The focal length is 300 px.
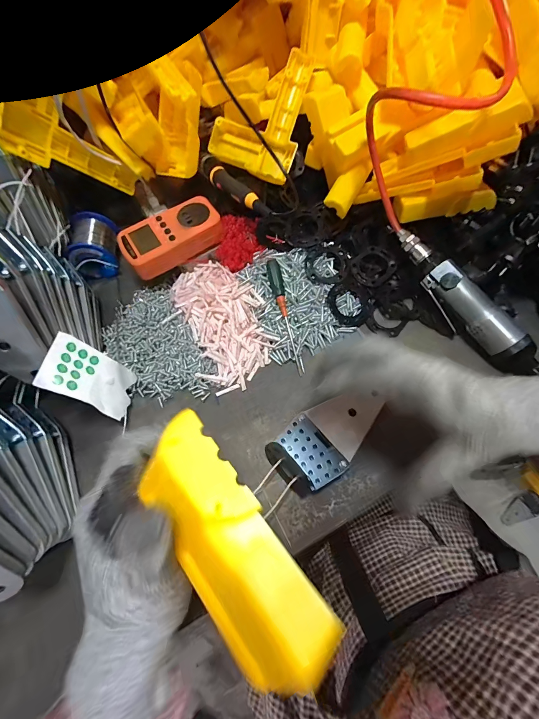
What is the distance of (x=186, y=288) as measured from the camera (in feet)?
1.31

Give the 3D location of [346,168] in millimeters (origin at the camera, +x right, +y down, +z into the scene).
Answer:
(94, -232, 361)

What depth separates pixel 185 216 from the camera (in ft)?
1.26

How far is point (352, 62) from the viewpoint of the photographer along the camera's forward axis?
347 mm

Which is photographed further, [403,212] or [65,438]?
[403,212]

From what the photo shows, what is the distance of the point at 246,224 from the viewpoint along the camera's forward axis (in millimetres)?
394

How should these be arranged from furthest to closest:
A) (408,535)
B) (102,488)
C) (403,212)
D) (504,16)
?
(408,535) → (403,212) → (504,16) → (102,488)

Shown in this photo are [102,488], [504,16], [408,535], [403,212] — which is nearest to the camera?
[102,488]

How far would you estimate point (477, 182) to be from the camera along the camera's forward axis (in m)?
0.33

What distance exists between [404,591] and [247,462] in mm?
250

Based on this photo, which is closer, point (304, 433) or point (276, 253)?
point (304, 433)

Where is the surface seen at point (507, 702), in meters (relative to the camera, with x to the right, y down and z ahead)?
(0.142, 0.204, 0.177)

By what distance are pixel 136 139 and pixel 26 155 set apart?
123mm

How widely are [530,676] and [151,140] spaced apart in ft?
1.84

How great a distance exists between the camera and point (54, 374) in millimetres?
275

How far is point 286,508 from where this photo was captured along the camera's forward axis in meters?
0.30

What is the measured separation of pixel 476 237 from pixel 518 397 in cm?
25.0

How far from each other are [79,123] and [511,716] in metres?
0.64

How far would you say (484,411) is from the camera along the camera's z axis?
198mm

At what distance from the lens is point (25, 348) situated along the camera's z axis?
0.26 meters

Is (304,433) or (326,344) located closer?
(304,433)

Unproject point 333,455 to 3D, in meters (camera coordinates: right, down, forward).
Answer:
(0.064, 0.096, 0.301)

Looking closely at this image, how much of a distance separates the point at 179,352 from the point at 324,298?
19.5cm
